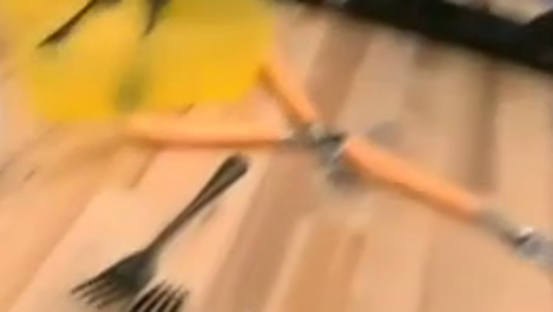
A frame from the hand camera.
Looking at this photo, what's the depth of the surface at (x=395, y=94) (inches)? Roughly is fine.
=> I'd say 24 in.
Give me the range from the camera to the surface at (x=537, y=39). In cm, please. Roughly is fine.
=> Estimated at 67 cm.
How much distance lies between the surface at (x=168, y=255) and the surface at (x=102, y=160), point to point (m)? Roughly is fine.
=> Straight line: 0.10 m.
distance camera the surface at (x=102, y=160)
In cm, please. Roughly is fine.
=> The depth is 48 cm.
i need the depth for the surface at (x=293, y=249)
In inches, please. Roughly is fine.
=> It's roughly 17 in from the lens.
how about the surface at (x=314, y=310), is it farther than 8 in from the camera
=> yes
